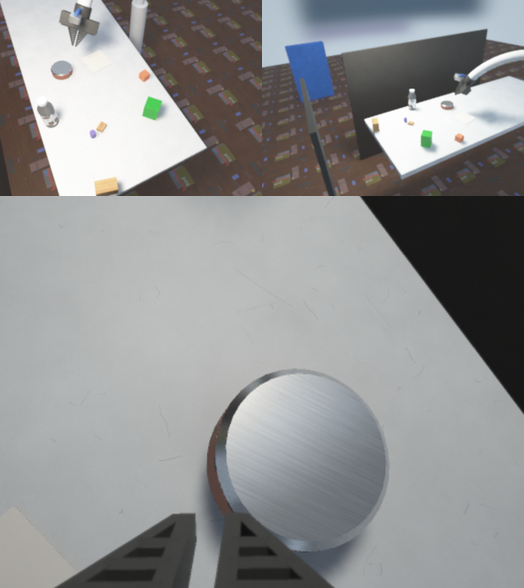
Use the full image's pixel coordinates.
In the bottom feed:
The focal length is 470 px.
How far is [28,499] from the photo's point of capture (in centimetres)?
21.2

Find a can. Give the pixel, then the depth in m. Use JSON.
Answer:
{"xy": [300, 459], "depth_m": 0.213}

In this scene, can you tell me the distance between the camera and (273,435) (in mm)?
213

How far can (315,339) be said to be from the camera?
0.275 metres

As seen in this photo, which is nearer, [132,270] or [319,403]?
[319,403]

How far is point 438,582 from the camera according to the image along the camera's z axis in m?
0.249

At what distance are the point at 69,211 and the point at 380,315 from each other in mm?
190

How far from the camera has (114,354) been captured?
241 mm

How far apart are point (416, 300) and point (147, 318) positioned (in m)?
0.169

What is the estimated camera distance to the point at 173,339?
25.2 cm

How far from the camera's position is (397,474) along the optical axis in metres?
0.262

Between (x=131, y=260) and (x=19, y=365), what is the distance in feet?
0.266

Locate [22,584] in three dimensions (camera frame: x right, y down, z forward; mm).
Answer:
(-100, 80, 198)

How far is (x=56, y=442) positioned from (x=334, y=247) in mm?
199

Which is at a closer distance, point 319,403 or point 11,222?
point 319,403

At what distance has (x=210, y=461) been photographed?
8.62 inches

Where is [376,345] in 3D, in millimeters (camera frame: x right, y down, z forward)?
(69, -28, 284)
